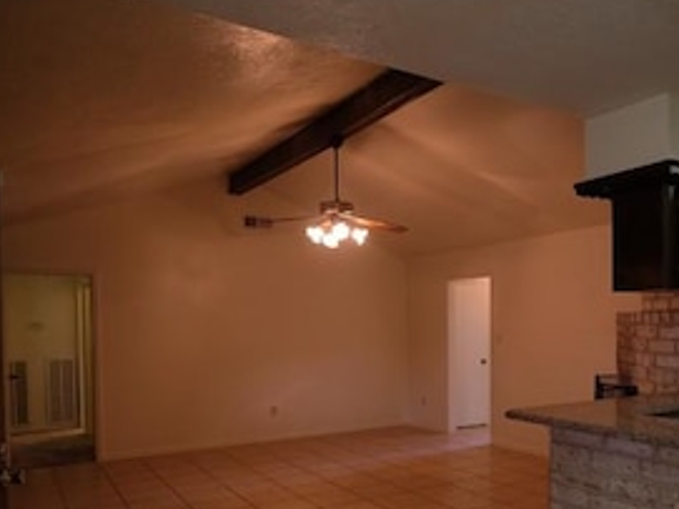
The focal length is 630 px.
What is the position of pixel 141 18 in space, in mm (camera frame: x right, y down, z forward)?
(-669, -839, 2704)

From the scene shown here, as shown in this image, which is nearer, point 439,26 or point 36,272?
point 439,26

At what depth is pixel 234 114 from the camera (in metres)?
4.35

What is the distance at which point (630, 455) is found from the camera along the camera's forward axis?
222 centimetres

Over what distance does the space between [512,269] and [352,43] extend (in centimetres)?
489

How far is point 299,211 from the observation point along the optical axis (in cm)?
791

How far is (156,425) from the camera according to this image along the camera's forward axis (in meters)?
7.26

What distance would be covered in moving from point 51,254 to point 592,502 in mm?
6104

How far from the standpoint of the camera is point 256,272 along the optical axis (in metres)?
7.86

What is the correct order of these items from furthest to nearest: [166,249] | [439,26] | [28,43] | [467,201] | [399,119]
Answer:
[166,249], [467,201], [399,119], [28,43], [439,26]

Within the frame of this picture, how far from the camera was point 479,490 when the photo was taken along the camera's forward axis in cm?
501

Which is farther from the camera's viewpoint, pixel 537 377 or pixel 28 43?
pixel 537 377

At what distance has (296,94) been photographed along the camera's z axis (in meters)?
4.21

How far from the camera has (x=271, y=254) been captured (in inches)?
313

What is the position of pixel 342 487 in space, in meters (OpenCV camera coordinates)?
(0.05, 2.04, 5.40)

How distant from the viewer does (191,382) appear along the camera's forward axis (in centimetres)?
746

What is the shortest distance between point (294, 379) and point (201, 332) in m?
1.21

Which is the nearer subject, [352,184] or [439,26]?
[439,26]

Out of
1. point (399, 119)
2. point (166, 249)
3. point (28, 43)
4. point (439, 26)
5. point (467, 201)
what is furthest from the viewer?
point (166, 249)

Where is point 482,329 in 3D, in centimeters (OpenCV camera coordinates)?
(195, 102, 821)

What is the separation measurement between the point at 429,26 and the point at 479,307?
6446mm

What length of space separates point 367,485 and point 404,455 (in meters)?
1.22

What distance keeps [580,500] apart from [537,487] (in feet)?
8.98
